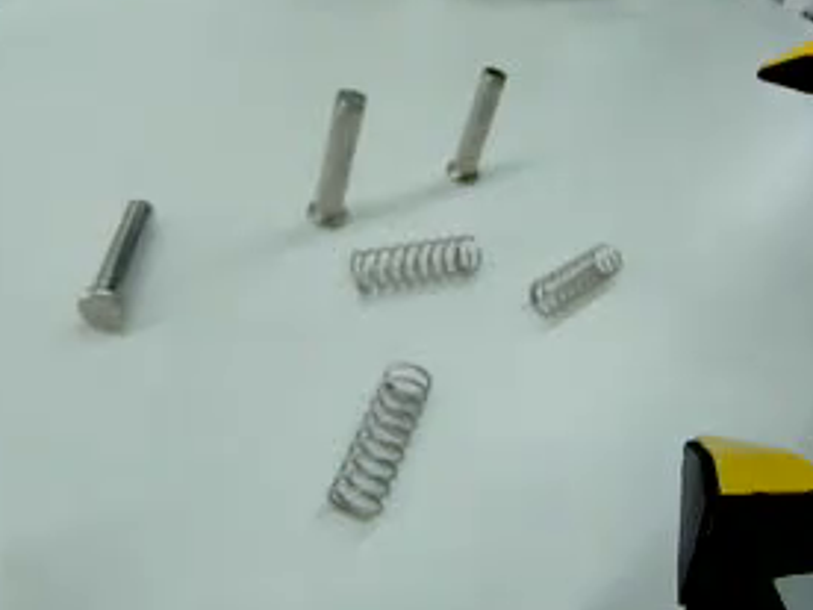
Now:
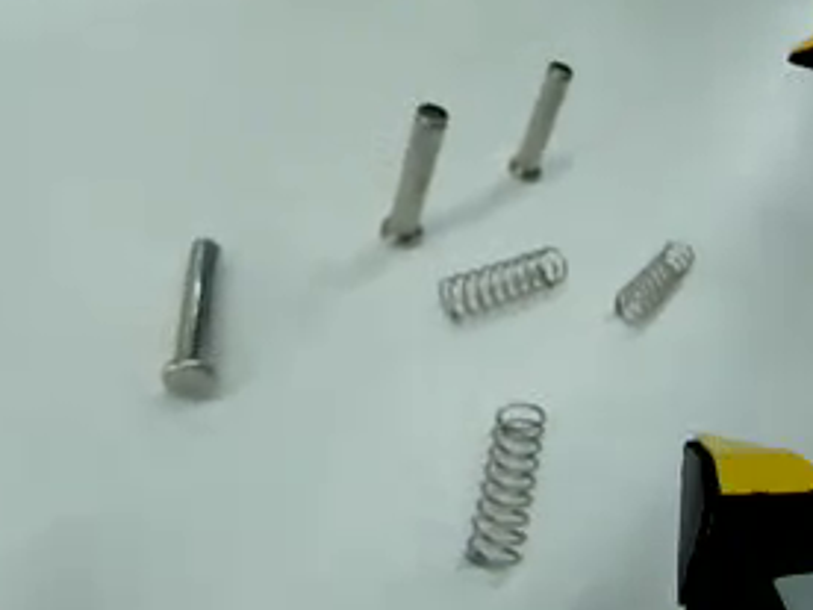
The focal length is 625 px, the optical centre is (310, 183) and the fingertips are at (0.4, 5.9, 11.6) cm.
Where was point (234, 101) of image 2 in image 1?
[197, 97]
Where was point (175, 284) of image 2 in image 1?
[108, 238]
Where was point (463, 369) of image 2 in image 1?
[364, 338]
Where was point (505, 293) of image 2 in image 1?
[416, 272]
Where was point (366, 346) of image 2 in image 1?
[273, 305]
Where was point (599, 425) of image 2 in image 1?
[499, 401]
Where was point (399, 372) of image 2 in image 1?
[300, 335]
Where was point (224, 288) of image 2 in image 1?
[149, 243]
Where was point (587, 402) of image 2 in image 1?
[487, 379]
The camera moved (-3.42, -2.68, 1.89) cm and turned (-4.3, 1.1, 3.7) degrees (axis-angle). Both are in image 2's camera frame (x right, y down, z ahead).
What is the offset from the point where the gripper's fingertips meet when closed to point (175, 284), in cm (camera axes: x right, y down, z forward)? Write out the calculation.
Same point in image 1: (108, 238)
Lens distortion: small
Without the rotation = (108, 238) rotated by (4.3, -1.1, -3.7) degrees = (98, 204)
Shift in y = 204 - 284 = -80 px
Pixels from centre = 204 - 183 = 21 px
Depth = (focal length · move down - pixels from centre · move ahead) / shift = (625 · (-2.68) - 21 · 1.89) / (-80) = (-1675 - 39.69) / (-80) = -1714.69 / (-80) = 21.4 cm
Right of the camera ≈ -4.8 cm
Down from the camera ≈ 3.6 cm
Offset = (right, down, depth) - fingertips = (-4.8, 3.6, 21.4) - (0.4, 5.9, 11.6) = (-5.2, -2.3, 9.8) cm
If I closed now, would that point be between the fingertips? no
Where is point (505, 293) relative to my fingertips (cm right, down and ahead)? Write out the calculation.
Same point in image 1: (416, 272)
Lens distortion: small
Without the rotation = (416, 272) rotated by (4.3, -1.1, -3.7) degrees = (407, 218)
Shift in x = 407 - 505 = -98 px
Pixels from centre = 407 - 310 = 97 px
Depth = (focal length · move right - pixels from centre · move ahead) / shift = (625 · (-3.42) - 97 · 1.89) / (-98) = (-2137.5 - 183.33) / (-98) = -2320.83 / (-98) = 23.7 cm
Right of the camera ≈ 7.7 cm
Down from the camera ≈ 4.4 cm
Offset = (right, down, depth) - fingertips = (7.7, 4.4, 23.7) - (0.4, 5.9, 11.6) = (7.3, -1.5, 12.1) cm
If I closed now, would that point be between the fingertips? no
